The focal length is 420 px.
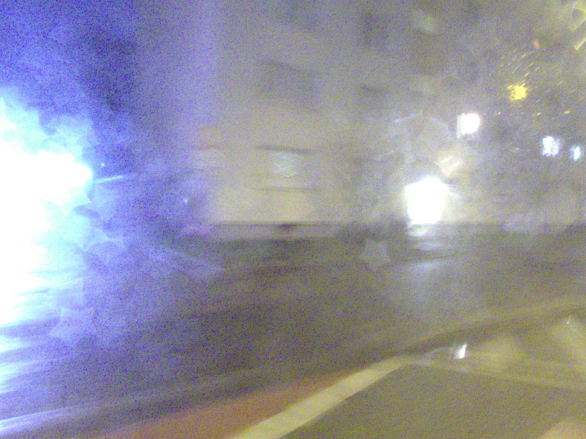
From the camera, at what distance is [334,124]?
609 inches

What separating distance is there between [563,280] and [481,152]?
13148 millimetres

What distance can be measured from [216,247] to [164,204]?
25.6 ft

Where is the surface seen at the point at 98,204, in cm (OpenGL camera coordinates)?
(-891, 65, -2002)

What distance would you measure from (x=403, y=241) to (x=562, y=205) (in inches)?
674

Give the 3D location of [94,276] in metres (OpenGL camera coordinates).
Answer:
(-3.46, -0.95, -7.61)

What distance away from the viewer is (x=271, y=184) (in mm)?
14427

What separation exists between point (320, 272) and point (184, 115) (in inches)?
382

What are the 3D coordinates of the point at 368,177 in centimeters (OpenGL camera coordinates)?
(307, 164, -1672)

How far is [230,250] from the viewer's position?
1066 cm

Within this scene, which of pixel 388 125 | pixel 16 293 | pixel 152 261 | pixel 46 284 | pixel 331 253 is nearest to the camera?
pixel 16 293

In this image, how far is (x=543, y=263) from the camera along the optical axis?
11231mm

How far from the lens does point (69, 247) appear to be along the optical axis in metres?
12.1

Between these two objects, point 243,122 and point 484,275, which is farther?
point 243,122

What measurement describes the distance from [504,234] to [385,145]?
796 centimetres

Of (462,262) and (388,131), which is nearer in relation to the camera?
(462,262)

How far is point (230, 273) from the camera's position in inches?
318

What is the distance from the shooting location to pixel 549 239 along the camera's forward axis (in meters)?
17.9

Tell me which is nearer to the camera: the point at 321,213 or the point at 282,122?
the point at 282,122

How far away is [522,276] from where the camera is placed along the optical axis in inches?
348

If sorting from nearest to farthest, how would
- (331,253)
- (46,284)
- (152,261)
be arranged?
(46,284) < (152,261) < (331,253)

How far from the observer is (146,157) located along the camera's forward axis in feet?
68.8

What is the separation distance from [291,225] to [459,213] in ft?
30.5
